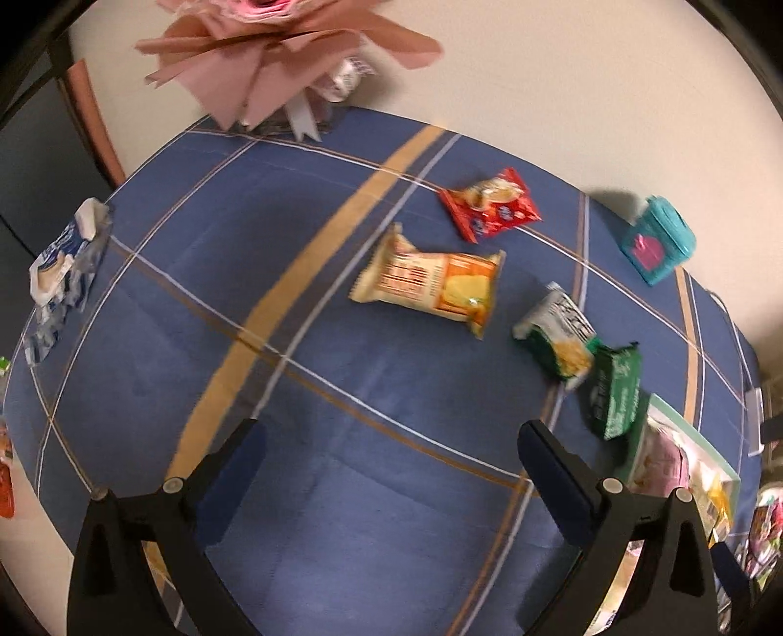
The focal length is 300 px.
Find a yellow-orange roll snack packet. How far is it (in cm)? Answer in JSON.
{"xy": [449, 285], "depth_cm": 20.0}
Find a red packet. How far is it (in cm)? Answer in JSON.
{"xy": [498, 204], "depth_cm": 24.8}
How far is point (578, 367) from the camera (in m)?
0.20
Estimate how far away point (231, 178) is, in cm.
28.4
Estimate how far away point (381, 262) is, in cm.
21.3
